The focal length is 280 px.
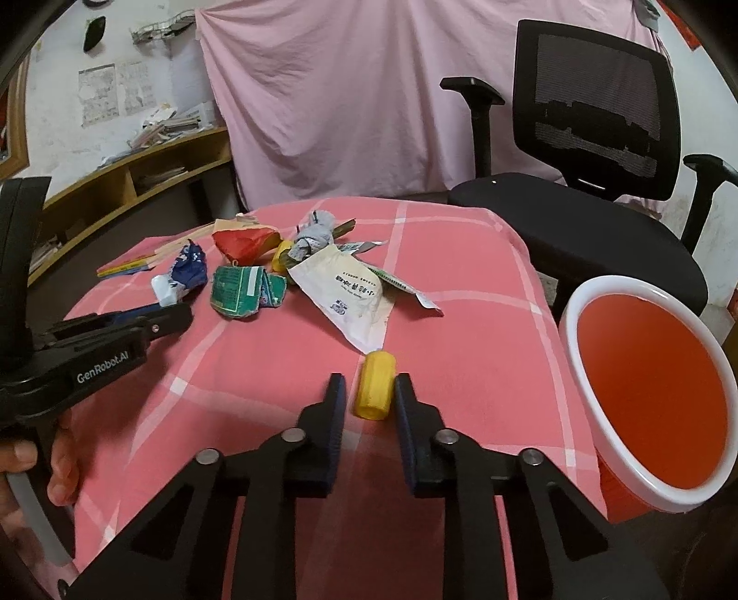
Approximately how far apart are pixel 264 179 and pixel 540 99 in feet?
3.301

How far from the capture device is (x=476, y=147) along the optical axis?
1.720ft

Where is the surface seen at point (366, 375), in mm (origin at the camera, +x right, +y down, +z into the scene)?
(0, 29, 120)

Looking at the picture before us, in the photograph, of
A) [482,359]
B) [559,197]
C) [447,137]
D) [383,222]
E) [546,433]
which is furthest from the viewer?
[447,137]

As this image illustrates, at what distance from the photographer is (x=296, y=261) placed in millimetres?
183

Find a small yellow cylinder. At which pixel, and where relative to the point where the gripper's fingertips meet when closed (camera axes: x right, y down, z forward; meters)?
(375, 390), offset (0.002, -0.003, -0.016)

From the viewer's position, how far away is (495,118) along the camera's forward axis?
2.315 feet

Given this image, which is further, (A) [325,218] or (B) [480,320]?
(A) [325,218]

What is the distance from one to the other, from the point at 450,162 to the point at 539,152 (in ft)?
1.030

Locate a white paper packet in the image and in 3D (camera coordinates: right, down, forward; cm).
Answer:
(355, 296), at (-0.6, -0.7, 16.3)

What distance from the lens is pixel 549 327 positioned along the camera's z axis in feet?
0.519

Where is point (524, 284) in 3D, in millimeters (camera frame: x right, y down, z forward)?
(116, -18, 185)

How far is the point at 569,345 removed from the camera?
18.0 cm

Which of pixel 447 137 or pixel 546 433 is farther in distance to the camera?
pixel 447 137

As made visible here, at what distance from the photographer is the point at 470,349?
14.1 cm

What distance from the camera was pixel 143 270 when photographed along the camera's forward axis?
0.279 m

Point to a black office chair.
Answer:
(595, 111)

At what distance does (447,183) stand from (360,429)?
2.992 feet

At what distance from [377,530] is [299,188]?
113.6 centimetres

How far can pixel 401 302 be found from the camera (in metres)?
0.175
